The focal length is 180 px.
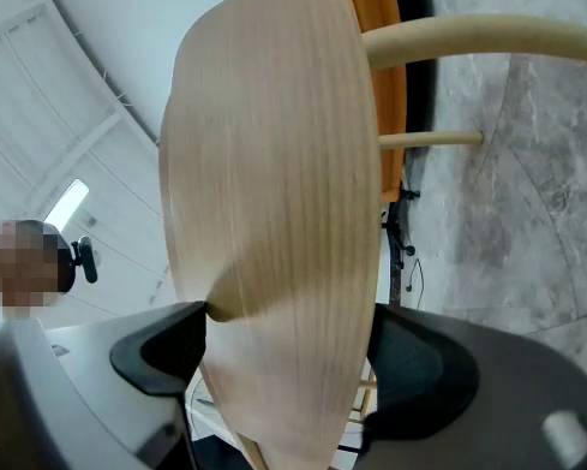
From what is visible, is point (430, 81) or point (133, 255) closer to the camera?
point (430, 81)

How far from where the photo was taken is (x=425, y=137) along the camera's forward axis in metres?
0.342

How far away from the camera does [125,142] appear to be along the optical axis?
1565mm

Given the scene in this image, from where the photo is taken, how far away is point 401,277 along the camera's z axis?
4.787 ft

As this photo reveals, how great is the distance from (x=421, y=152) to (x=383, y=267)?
3.412ft

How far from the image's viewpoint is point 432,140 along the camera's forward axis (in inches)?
13.38

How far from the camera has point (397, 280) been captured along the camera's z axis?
4.884ft

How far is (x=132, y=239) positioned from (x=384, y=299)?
284.9cm

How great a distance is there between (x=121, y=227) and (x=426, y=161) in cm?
293.8

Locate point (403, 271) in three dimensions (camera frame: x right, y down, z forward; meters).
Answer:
(0.911, 0.307, 1.389)

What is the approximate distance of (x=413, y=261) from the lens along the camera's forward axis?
3.646ft

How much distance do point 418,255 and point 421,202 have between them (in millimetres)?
317

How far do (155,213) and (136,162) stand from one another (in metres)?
0.713

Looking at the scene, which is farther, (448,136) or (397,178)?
(397,178)

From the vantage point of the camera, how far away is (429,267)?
80.1 cm

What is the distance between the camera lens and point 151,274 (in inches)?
82.83

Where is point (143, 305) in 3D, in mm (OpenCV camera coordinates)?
(-2010, 999, 1983)

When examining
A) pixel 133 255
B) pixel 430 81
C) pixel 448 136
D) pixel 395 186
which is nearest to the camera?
pixel 448 136

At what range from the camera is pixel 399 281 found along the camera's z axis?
1481mm

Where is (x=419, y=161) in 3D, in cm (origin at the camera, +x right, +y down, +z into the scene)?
(78.3, -43.8, 95.4)

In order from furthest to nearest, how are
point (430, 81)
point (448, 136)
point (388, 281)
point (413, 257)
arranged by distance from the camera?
point (388, 281), point (413, 257), point (430, 81), point (448, 136)

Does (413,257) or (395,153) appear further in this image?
(413,257)

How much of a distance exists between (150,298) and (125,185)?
1537 mm
